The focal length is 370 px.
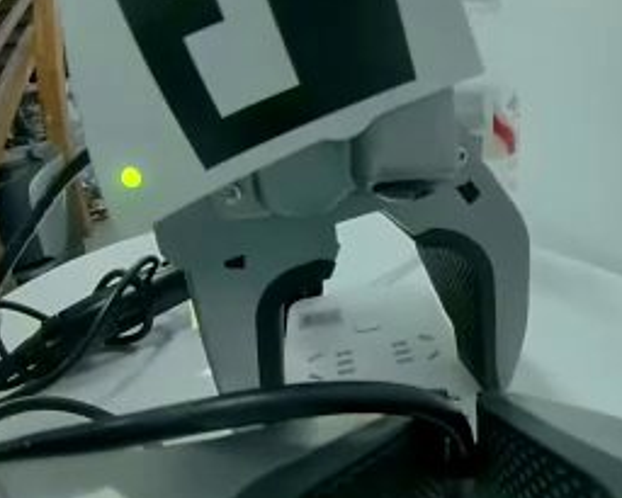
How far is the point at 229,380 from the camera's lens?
0.485 feet

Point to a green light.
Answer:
(129,176)

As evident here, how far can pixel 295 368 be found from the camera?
0.634 ft

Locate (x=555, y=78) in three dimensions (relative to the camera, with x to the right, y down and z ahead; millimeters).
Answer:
(208, -156, 257)

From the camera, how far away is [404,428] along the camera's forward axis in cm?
7.0

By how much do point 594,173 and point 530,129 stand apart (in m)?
0.09

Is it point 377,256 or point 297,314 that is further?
point 377,256

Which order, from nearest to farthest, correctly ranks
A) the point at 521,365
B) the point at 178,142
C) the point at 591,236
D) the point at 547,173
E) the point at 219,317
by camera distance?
the point at 178,142, the point at 219,317, the point at 521,365, the point at 591,236, the point at 547,173

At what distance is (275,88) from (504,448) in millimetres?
94

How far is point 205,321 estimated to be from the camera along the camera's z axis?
143mm

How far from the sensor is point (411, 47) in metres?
0.08

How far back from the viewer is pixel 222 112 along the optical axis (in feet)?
0.28

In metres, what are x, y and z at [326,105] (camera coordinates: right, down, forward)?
(0.002, -0.034, 0.086)

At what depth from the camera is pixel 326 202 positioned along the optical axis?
113mm

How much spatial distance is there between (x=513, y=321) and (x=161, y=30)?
151 millimetres

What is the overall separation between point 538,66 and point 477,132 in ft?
0.52

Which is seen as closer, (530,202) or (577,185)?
(577,185)

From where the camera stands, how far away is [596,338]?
181mm
